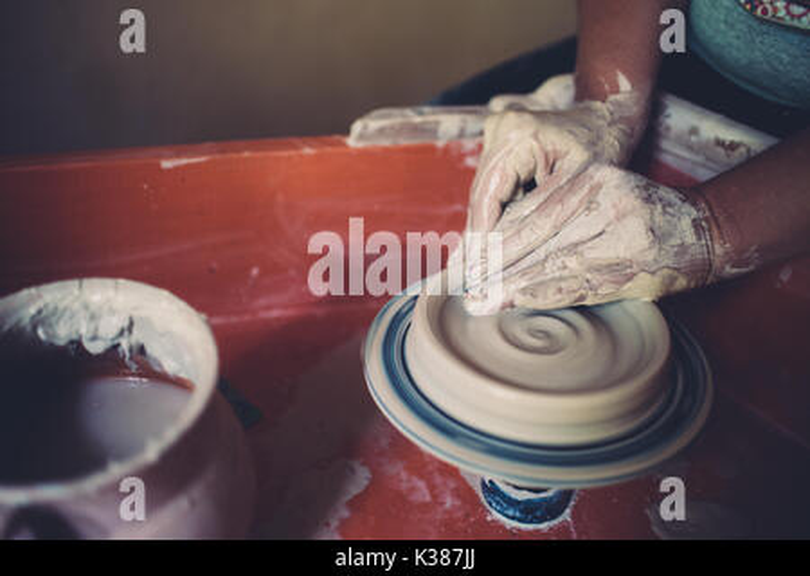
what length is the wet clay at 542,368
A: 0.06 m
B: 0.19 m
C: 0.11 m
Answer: B
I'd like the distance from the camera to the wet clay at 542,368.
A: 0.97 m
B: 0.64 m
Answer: B
